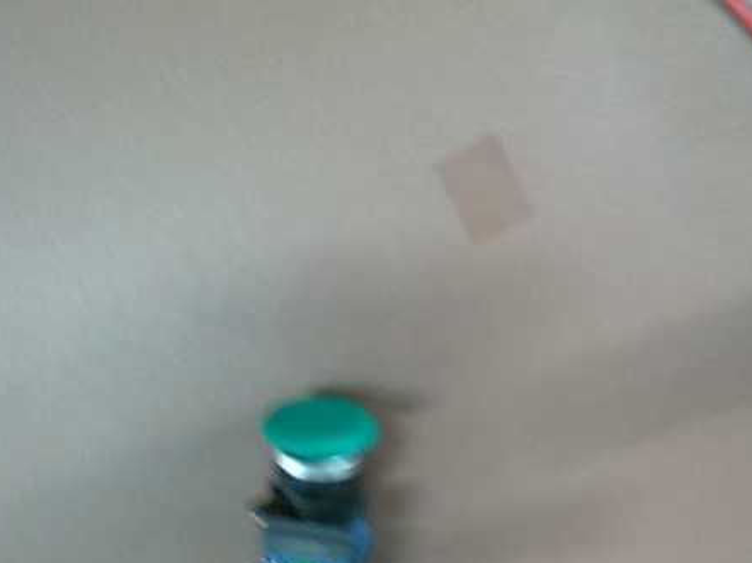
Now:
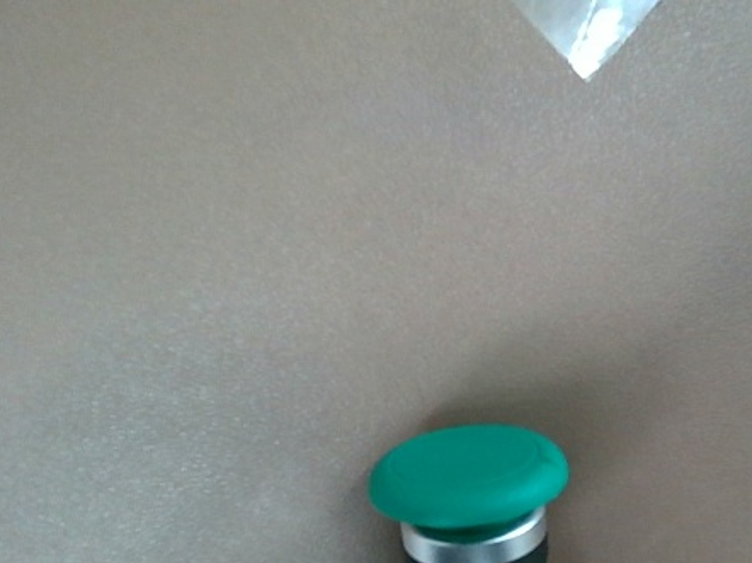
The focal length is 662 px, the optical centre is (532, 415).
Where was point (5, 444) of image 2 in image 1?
[84, 316]
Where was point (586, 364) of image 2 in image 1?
[424, 388]
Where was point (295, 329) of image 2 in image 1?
[270, 313]
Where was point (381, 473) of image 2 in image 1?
[288, 411]
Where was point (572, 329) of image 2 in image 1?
[422, 367]
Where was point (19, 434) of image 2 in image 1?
[94, 313]
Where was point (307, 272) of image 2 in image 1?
[286, 286]
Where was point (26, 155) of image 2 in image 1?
[153, 172]
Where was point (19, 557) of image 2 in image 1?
[68, 379]
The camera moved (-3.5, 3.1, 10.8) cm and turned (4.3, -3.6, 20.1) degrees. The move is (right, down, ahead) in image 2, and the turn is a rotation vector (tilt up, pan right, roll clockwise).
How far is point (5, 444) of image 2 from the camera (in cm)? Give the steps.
Same point in image 1: (84, 316)
Lens distortion: small
With the camera's turn undone = (84, 316) rotated by (-4.3, 3.6, -20.1) degrees = (143, 514)
Disparity in x = 143 - 5 = 138 px
Pixels from centre = 143 - 532 = -389 px
Depth = (focal length × move right - pixels from centre × move ahead) / disparity = (662 × (-3.5) - (-389) × 10.8) / 138 = (-2317 - (-4201.2)) / 138 = 1884.2 / 138 = 13.7 cm
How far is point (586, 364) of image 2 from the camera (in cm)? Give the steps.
Same point in image 1: (424, 388)
Lens distortion: small
With the camera's turn undone = (424, 388) rotated by (-4.3, 3.6, -20.1) degrees = (471, 468)
Disparity in x = 471 - 586 = -115 px
Pixels from centre = 471 - 532 = -61 px
Depth = (focal length × move right - pixels from centre × move ahead) / disparity = (662 × (-3.5) - (-61) × 10.8) / (-115) = (-2317 - (-658.8)) / (-115) = -1658.2 / (-115) = 14.4 cm
